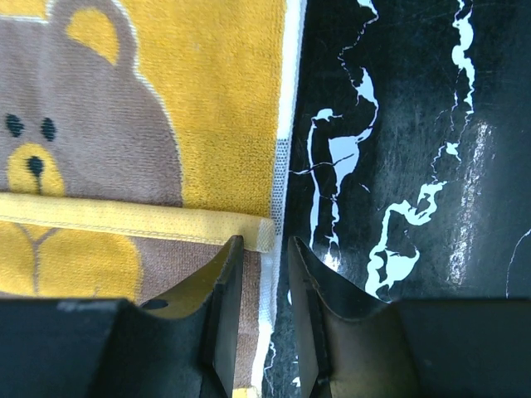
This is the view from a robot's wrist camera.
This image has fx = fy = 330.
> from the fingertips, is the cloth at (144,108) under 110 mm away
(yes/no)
yes
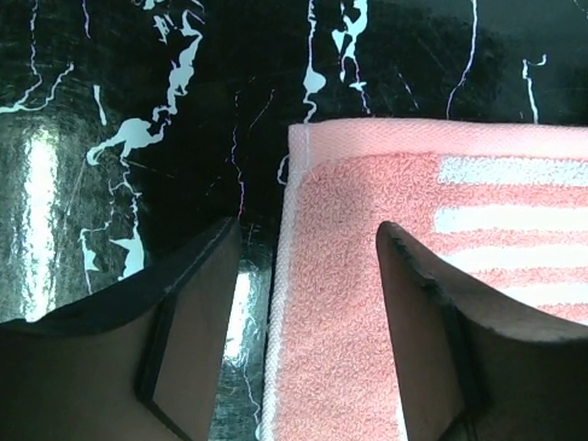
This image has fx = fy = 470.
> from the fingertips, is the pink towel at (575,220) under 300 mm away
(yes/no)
yes
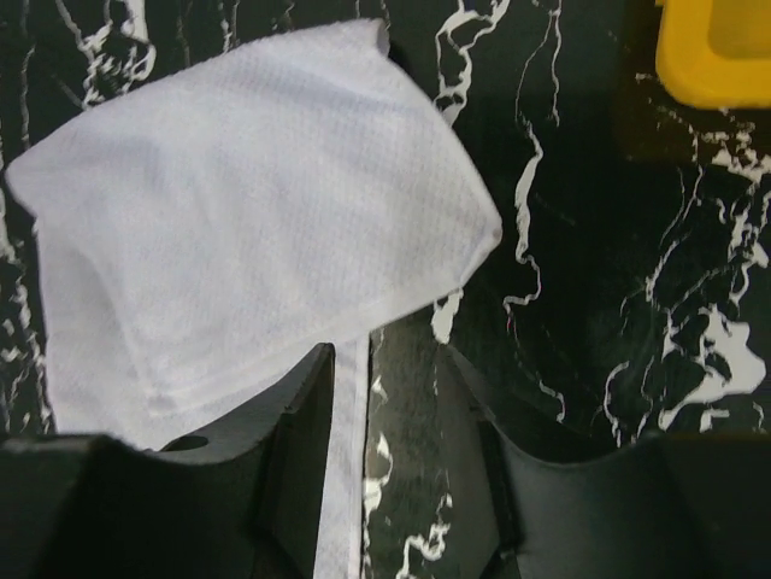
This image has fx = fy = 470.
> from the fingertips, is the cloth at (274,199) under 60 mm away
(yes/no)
no
